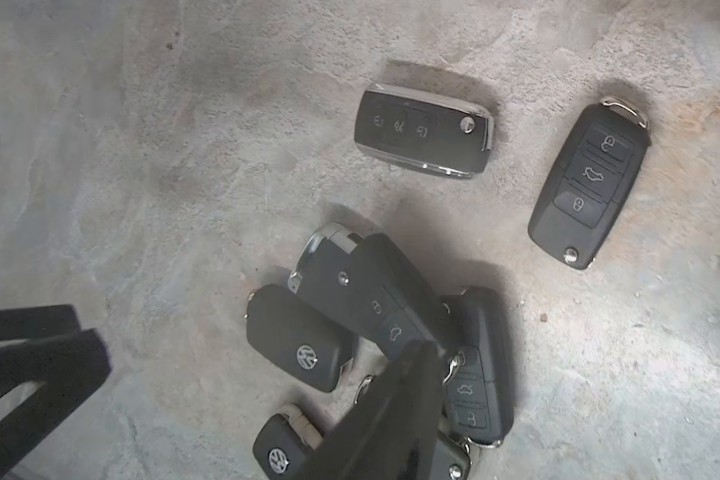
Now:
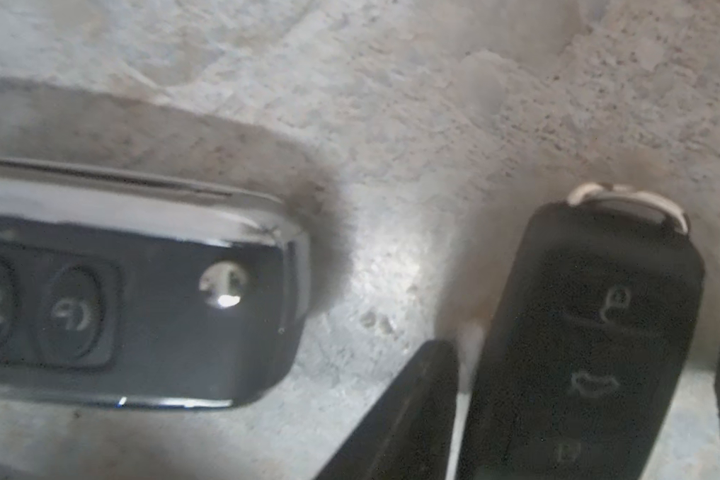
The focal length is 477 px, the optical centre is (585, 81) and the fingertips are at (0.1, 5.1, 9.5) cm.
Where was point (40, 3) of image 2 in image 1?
[416, 34]
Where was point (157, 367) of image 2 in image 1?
[445, 154]
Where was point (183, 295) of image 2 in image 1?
[454, 127]
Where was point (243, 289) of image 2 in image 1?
[473, 127]
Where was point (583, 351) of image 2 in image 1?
[590, 159]
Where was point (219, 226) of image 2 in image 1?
[468, 104]
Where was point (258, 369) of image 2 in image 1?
[476, 162]
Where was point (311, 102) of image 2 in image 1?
[498, 69]
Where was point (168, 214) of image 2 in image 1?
[453, 99]
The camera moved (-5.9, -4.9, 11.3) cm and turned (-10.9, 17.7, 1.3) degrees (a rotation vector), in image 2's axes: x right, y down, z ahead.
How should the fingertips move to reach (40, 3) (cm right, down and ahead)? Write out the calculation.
Same point in image 1: (416, 34)
Lens distortion: small
Without the rotation = (416, 34) rotated by (10.9, -17.7, -1.3) degrees = (207, -73)
Parallax in x = 207 - 40 = 167 px
Pixels from centre = 207 - 585 = -378 px
Depth = (focal length · move right - pixels from centre · move ahead) / parallax = (477 · (-5.9) - (-378) · 11.3) / 167 = (-2814.3 - (-4271.4)) / 167 = 1457.1 / 167 = 8.7 cm
Right of the camera = (x - centre x) · depth / focal length = (40 - 585) · 8.7 / 477 = -9.9 cm
Down from the camera = (y - centre y) · depth / focal length = (3 - 81) · 8.7 / 477 = -1.4 cm
From the fingertips = (right, down, depth) - fingertips = (-9.9, -1.4, 8.7) - (0.1, 5.1, 9.5) = (-10.0, -6.5, -0.8) cm
Between the fingers? no
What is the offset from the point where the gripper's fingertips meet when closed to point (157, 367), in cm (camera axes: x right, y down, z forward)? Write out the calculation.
Same point in image 1: (445, 154)
Lens distortion: small
Without the rotation = (445, 154) rotated by (10.9, -17.7, -1.3) degrees = (266, 72)
Parallax in y = 72 - 367 = -295 px
Pixels from centre = 72 - 81 = -9 px
Depth = (focal length · move down - pixels from centre · move ahead) / parallax = (477 · (-4.9) - (-9) · 11.3) / (-295) = (-2337.3 - (-101.7)) / (-295) = -2235.6 / (-295) = 7.6 cm
Right of the camera ≈ -6.8 cm
Down from the camera ≈ 4.3 cm
From the fingertips = (right, down, depth) - fingertips = (-6.8, 4.3, 7.6) - (0.1, 5.1, 9.5) = (-6.9, -0.8, -1.9) cm
Between the fingers? no
